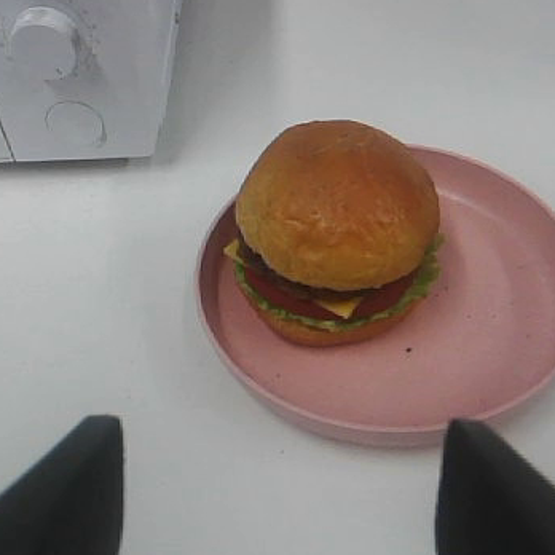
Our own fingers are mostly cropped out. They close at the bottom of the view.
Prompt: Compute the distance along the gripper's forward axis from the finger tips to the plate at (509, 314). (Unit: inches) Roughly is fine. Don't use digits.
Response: eleven inches

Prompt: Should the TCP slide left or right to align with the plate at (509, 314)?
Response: right

